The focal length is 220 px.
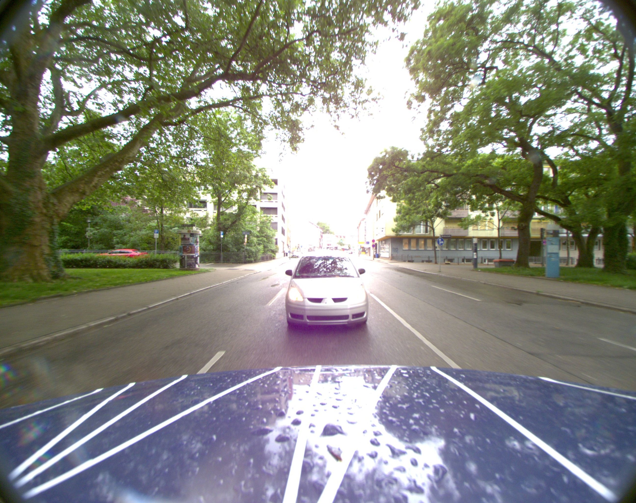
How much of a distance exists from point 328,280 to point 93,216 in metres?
33.8

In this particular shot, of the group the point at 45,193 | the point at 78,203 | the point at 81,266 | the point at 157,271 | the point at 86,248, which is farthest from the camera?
the point at 86,248

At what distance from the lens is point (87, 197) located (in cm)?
934

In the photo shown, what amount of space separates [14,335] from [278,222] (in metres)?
43.5

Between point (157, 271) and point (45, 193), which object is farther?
point (157, 271)

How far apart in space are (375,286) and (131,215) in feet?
104

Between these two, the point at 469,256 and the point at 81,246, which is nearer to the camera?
the point at 81,246

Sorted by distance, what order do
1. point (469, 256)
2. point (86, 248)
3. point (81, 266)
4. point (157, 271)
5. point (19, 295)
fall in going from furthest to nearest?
point (469, 256) > point (86, 248) > point (81, 266) > point (157, 271) > point (19, 295)

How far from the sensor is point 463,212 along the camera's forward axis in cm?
3391

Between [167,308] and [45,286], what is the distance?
15.5 feet

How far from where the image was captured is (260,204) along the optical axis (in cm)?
4589

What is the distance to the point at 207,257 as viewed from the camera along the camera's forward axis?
24530 mm

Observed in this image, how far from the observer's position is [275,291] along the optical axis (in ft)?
30.8

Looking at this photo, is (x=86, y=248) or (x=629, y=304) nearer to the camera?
(x=629, y=304)

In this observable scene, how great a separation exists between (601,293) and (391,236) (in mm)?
26497

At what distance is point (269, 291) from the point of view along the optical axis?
9406 mm

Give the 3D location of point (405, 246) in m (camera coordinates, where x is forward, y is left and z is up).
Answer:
(35.55, -13.79, 1.17)

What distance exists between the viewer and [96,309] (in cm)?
625

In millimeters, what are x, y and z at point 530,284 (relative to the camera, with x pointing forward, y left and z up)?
(10699, -10138, -1462)

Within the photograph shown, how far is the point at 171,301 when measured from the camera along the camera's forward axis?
7374mm

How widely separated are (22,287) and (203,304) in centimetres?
565

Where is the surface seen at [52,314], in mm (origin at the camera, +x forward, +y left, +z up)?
(5680, 6791, -1526)

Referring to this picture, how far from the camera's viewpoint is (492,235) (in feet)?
114
